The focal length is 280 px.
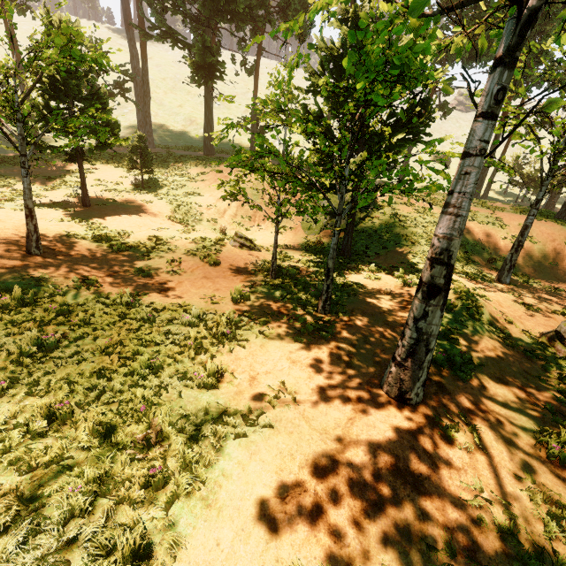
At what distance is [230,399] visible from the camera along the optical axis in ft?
17.3

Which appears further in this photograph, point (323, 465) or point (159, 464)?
point (323, 465)

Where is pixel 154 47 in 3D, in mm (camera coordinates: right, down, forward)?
(-31004, -56787, 68188)

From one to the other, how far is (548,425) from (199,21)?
36983 millimetres

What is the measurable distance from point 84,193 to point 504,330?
2099cm

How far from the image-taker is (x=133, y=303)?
27.1ft

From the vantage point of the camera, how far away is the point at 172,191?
20391mm

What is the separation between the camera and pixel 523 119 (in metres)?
4.08

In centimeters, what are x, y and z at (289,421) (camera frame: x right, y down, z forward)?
(12, 242, 494)

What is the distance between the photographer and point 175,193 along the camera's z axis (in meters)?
20.1

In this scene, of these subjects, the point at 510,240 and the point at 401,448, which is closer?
the point at 401,448

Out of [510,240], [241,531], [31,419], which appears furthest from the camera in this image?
[510,240]

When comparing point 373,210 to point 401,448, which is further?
point 373,210

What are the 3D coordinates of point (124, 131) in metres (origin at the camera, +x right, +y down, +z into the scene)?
(-20.68, -19.76, 36.88)

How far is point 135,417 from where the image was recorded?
4.61m

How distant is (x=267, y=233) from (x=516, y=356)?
50.1ft

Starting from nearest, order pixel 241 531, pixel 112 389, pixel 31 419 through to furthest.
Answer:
pixel 241 531 → pixel 31 419 → pixel 112 389

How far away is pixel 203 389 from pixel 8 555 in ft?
9.88

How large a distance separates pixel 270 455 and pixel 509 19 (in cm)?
720

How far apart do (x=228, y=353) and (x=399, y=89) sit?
6685mm

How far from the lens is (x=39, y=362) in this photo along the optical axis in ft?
18.1

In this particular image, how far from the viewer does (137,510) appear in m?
3.06

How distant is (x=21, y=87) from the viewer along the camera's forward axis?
24953 mm
